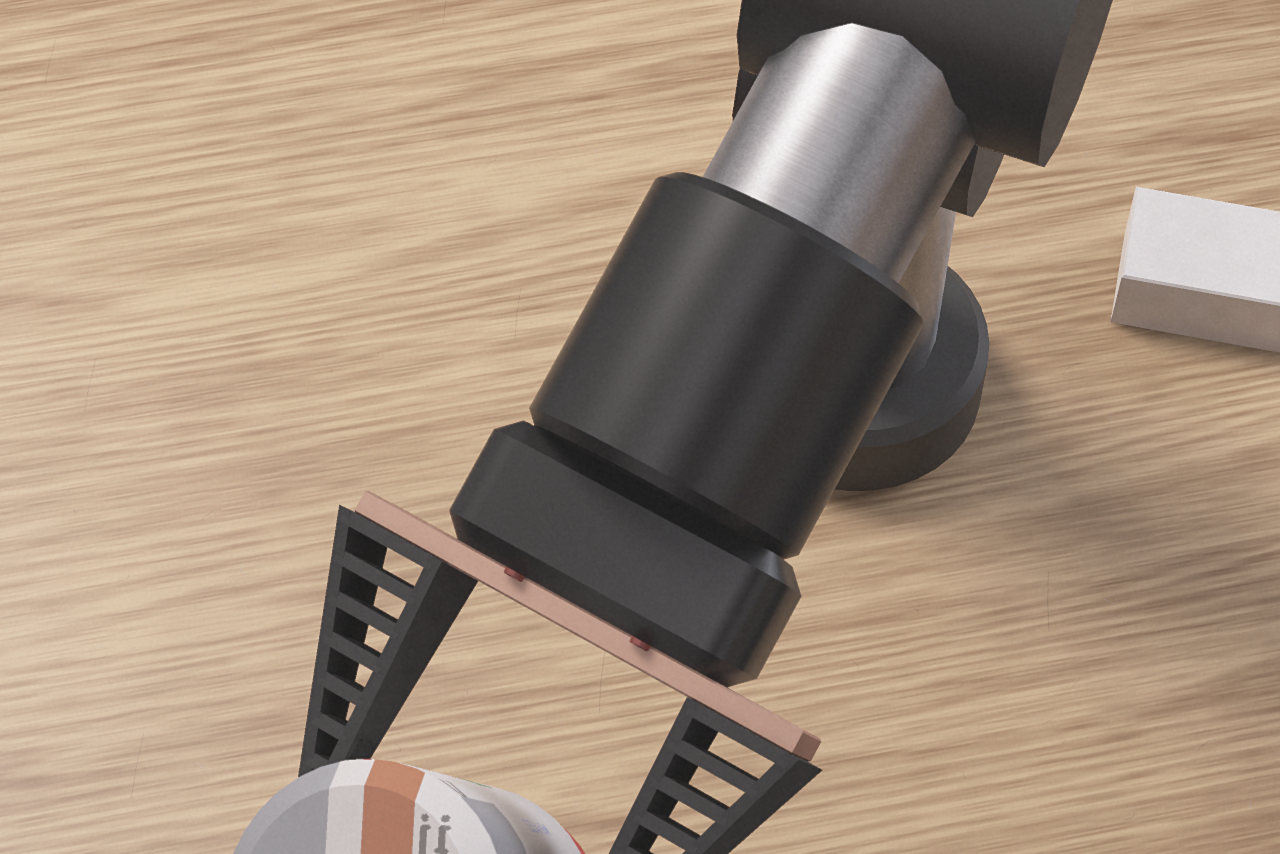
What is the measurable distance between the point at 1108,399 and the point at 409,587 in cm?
40.3

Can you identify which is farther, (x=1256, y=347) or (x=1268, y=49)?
(x=1268, y=49)

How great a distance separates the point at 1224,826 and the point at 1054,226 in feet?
0.79

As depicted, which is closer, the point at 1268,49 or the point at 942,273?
the point at 942,273

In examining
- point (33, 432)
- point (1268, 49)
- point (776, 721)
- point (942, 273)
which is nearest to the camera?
point (776, 721)

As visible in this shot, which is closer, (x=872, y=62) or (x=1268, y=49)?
(x=872, y=62)

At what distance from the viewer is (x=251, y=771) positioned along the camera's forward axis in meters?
0.91

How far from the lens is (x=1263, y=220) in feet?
3.28

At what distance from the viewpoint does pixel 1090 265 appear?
102.3cm

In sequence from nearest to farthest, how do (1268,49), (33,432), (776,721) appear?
(776,721) < (33,432) < (1268,49)

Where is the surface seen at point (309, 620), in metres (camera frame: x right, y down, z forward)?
(-0.109, 0.064, 0.939)

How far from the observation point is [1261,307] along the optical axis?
3.225 ft

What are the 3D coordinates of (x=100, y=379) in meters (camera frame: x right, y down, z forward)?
(-0.188, -0.017, 0.993)

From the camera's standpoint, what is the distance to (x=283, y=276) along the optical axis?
1.02m

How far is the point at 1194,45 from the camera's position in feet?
3.55

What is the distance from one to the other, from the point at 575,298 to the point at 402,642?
373 mm

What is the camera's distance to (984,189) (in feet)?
2.82

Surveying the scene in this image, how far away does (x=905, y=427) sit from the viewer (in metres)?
0.94

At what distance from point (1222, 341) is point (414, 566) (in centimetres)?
29.6

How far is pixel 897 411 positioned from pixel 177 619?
0.25 m

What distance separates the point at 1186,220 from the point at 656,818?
1.452 feet

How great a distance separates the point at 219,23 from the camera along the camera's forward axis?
3.559 ft

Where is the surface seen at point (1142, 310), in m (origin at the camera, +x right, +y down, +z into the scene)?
(0.176, -0.041, 0.999)
